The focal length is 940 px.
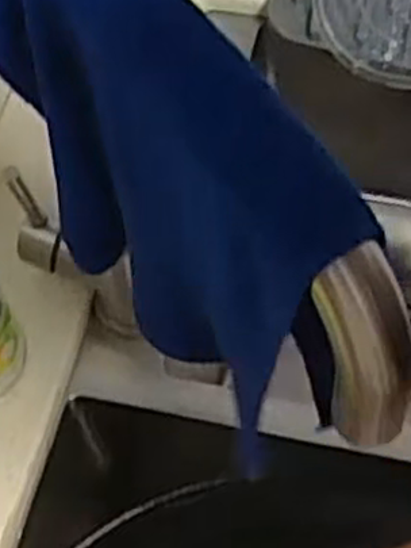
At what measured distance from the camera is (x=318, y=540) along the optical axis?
57.5 centimetres

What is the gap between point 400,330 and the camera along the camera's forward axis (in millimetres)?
270

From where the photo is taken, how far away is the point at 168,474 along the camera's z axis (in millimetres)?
683

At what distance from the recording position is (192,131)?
0.278 m

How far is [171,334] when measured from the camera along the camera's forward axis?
427 mm

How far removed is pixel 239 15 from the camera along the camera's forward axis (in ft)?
2.440

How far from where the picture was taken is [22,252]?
59.5 cm

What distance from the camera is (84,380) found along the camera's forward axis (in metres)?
0.648

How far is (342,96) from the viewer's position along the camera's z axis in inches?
31.29
